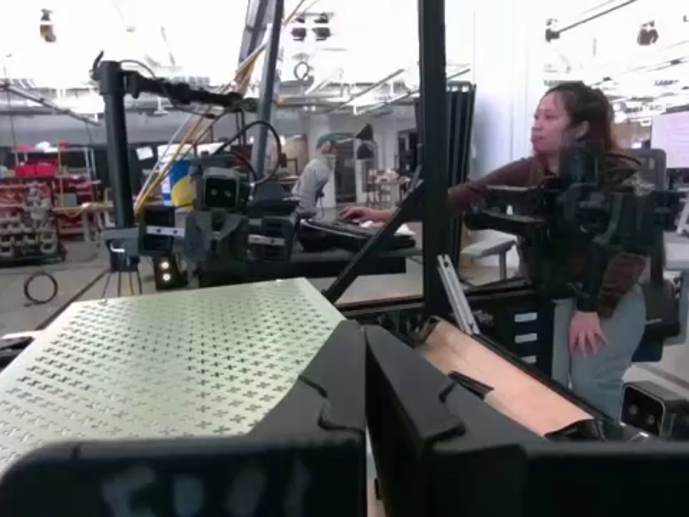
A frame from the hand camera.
1. Tell me if the surface at (91, 325) is beyond 0.1 meters from the camera. Reply YES or NO.
YES
2. Tell me if the surface at (346, 33) is beyond 3 meters from the camera. Reply YES or NO.
YES
3. Tell me if the surface at (61, 68) is beyond 3 meters from the camera. Reply YES or NO.
YES
4. Tell me if the surface at (673, 29) is beyond 5.2 meters from the camera. Reply YES or NO.
NO
5. Tell me if the surface at (13, 43) is beyond 6.5 meters from the camera. Reply YES or NO.
NO
6. Tell me if the surface at (85, 358) is beyond 0.088 meters from the camera. Reply YES or NO.
YES
7. Work out how far the surface at (13, 43) is from the surface at (61, 68). Use meters. Just the number.
0.39
8. Based on this photo, what's the distance between the surface at (9, 88) and the surface at (673, 29)? Use meters. Just the number.
5.52
